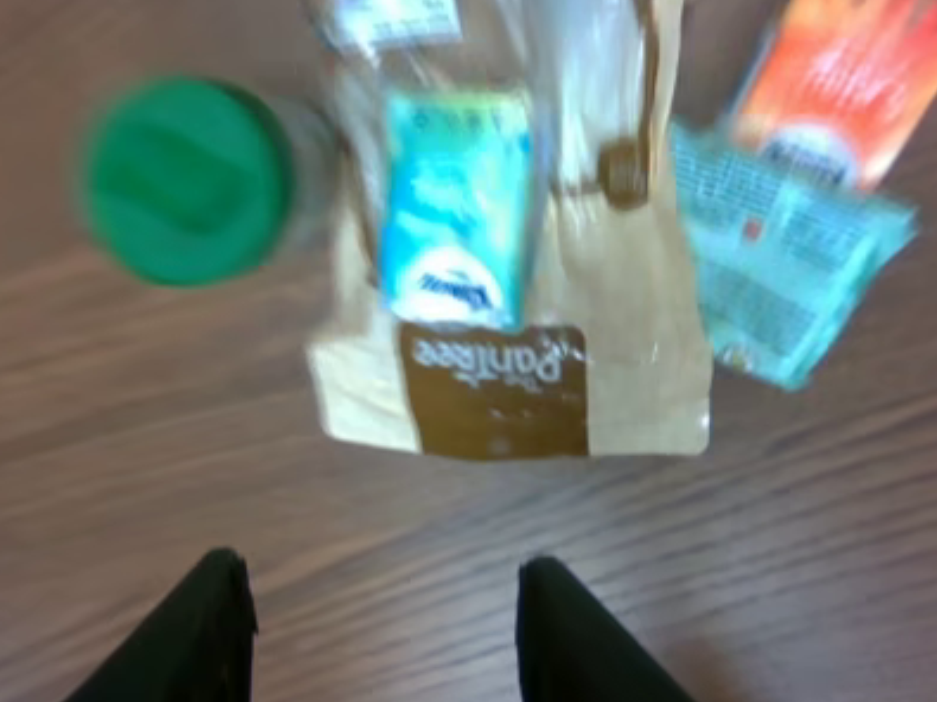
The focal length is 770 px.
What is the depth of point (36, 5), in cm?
32.6
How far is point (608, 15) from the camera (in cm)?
24.1
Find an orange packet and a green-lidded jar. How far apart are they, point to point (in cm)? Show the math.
Orange packet: at (862, 53), depth ≈ 23.8 cm
Green-lidded jar: at (212, 157), depth ≈ 23.6 cm
Gap in the image plane ≈ 20.4 cm
Depth gap = 23.8 − 23.6 = 0.2 cm
Straight-line distance = √(gap in the image plane² + depth gap²) = √(20.4² + 0.2²) = 20.4 cm
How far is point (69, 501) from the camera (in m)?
0.370
